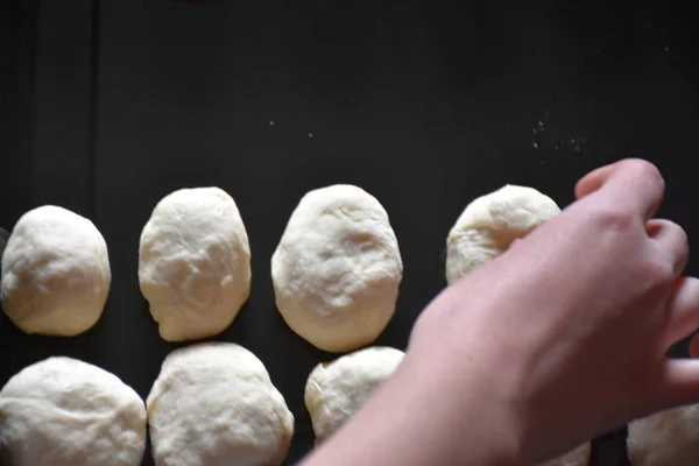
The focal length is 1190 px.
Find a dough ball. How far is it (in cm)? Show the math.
Location: (337, 269)
Edges: (336, 351), (339, 184)
Apparent span = sqrt((339 - 336)**2 + (351 - 184)**2) = 167 px
Actual span ~ 8.0 cm
Depth = focal length * actual span / apparent span = 1190 * 8.0 / 167 = 57.0 cm
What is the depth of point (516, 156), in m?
0.601
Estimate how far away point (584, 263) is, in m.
0.437
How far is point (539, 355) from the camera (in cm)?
42.5
